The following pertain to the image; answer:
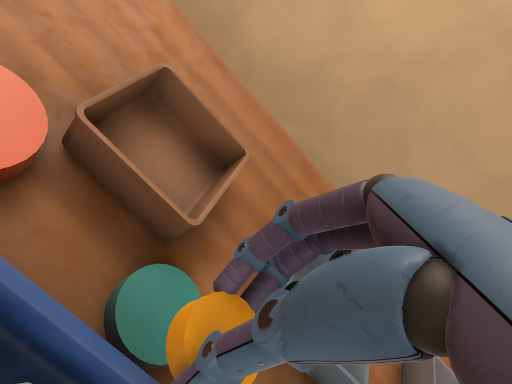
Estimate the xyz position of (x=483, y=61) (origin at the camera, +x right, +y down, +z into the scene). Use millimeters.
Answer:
(936, -537, 1433)

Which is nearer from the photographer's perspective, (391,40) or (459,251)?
(459,251)

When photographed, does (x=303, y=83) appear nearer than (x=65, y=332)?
No

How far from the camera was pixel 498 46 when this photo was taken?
138.8cm

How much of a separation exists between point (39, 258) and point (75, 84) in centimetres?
16.1

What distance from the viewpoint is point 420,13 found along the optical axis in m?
1.415

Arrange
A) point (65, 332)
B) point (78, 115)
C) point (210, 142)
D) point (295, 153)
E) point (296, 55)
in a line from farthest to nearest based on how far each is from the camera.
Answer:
1. point (296, 55)
2. point (295, 153)
3. point (210, 142)
4. point (78, 115)
5. point (65, 332)

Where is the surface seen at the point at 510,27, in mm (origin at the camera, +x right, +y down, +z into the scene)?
(980, -634, 1341)

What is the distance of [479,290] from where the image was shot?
6.9cm

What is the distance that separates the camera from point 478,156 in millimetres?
1652

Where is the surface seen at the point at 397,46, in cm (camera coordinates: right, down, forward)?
(61.4, -63.1, 151.0)

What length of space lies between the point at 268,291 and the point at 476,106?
1.707 m

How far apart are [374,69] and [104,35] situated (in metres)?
1.474

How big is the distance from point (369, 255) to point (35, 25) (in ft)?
1.160

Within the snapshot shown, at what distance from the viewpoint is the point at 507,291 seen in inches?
2.55

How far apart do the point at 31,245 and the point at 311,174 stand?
0.375 metres

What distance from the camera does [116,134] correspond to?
0.309m

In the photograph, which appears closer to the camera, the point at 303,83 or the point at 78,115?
the point at 78,115

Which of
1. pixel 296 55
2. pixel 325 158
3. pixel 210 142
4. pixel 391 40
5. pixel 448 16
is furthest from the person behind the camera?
pixel 325 158

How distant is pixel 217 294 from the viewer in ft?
0.593

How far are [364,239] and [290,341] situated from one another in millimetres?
68

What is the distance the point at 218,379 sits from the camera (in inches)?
5.51

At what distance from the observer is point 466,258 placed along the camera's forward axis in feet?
0.248
